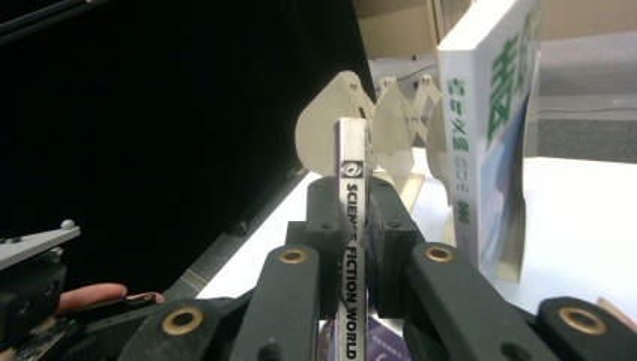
Query: Where along the depth axis is pixel x=59, y=66, counting from the camera?
(A) 0.89 metres
(B) 1.93 metres
(C) 1.31 metres
(D) 0.60 metres
Result: (A) 0.89 metres
Query: Where along the depth axis is pixel x=332, y=71, counting from the camera?
(A) 3.05 metres
(B) 1.49 metres
Result: (B) 1.49 metres
Query: Where along the depth axis is pixel x=382, y=107, counting from the camera?
(A) 0.38 metres
(B) 0.24 metres
Result: (A) 0.38 metres
Query: Where along the depth axis is pixel x=546, y=131, counting from the camera?
(A) 0.66 metres
(B) 2.95 metres
(C) 1.39 metres
Result: (C) 1.39 metres
Query: Where along the depth axis is pixel x=558, y=83, counting from the camera?
(A) 1.61 metres
(B) 2.82 metres
Result: (A) 1.61 metres
